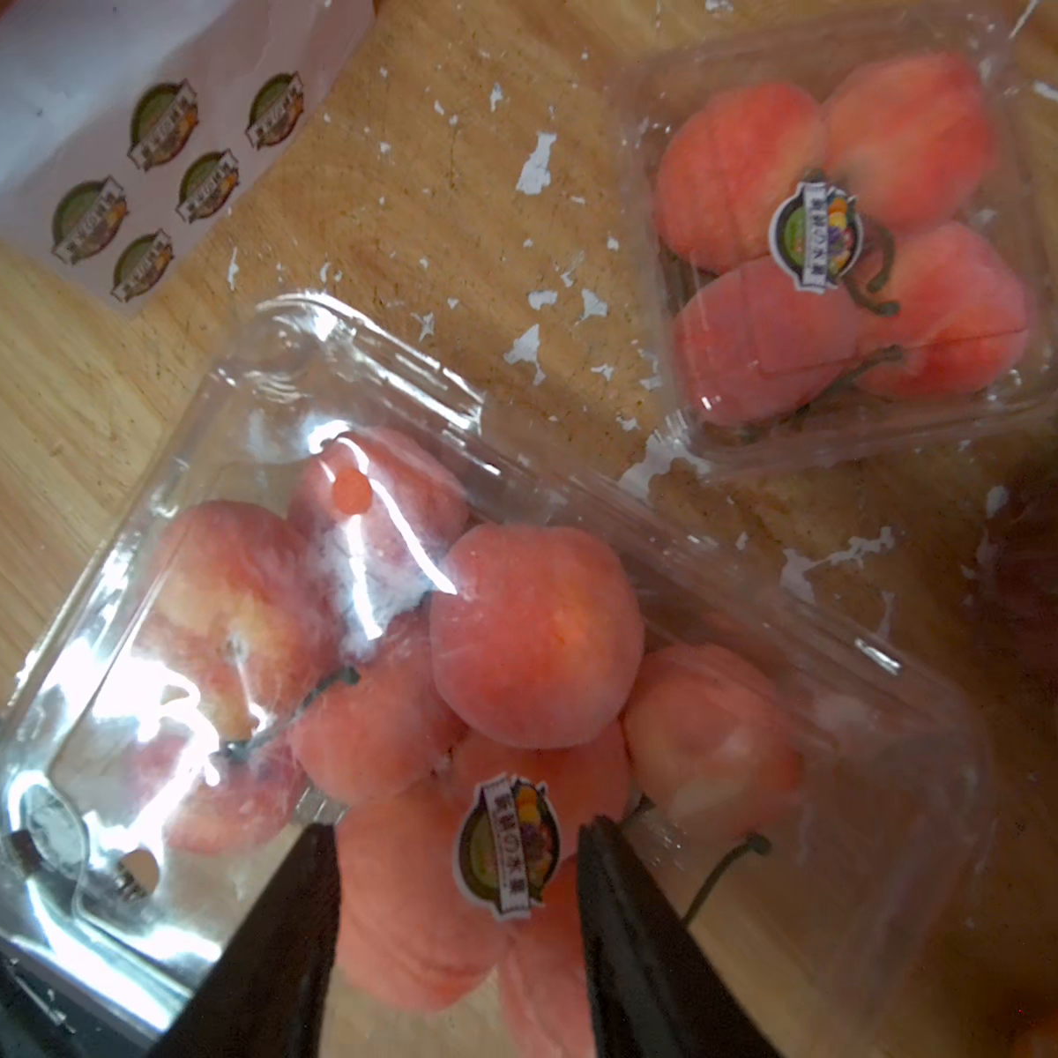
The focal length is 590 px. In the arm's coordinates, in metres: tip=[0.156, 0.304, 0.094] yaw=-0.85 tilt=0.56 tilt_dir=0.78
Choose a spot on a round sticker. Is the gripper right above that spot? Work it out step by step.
Round sticker: pixel (509, 843)
Going straight down, the gripper lands at: (467, 821)
Offset right in the image ≈ 0.007 m
Offset up in the image ≈ -0.004 m
Image right, in the arm's axes = (cos(yaw), sin(yaw)) = (cos(-0.85), sin(-0.85)) = (0.660, -0.751)
Image up, in the arm's axes = (-sin(yaw), cos(yaw)) = (0.751, 0.660)
Move = offset right · image right + offset up · image up = 0.007 · (0.660, -0.751) + (-0.004) · (0.751, 0.660) = (0.002, -0.008) m
Goal = tip + move = (0.156, 0.304) + (0.002, -0.008) = (0.158, 0.296) m
Distance to move = √(0.002² + (-0.008)²) = 0.008 m
Lined up (within 0.02 m)? 0.008 < 0.02, so yes
